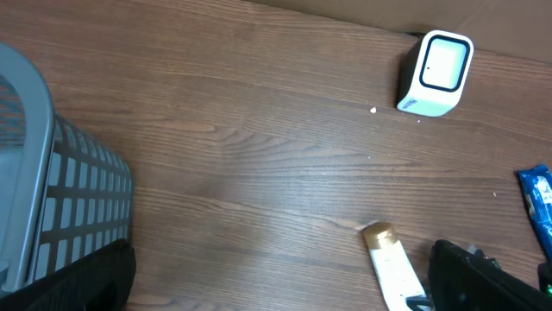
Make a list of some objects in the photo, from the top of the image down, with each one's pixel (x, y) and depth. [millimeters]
1. gray plastic basket: [65, 196]; 241 mm
2. white tube: [398, 280]; 431 mm

